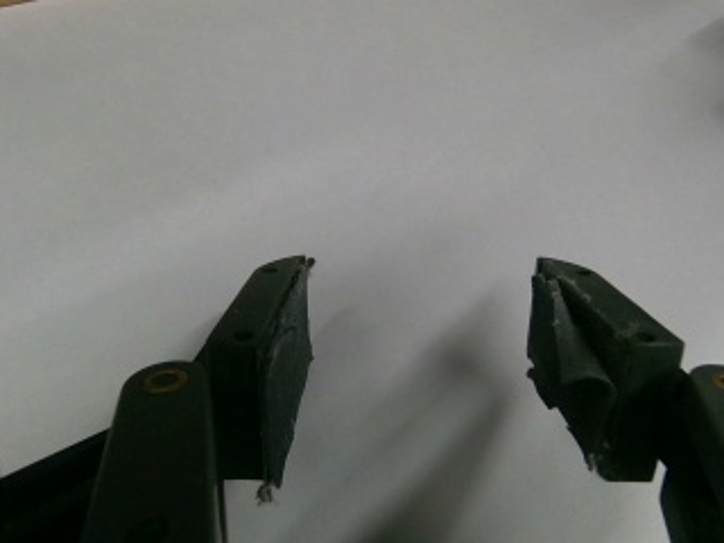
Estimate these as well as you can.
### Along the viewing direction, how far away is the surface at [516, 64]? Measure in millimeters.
185 millimeters

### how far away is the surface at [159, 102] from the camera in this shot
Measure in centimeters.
14.3 centimeters

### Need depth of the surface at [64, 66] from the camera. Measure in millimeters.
145 millimeters

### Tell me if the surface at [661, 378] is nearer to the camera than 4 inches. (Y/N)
Y

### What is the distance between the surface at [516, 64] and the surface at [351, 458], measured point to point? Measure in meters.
0.157 meters

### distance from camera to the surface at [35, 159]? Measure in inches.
5.0 inches

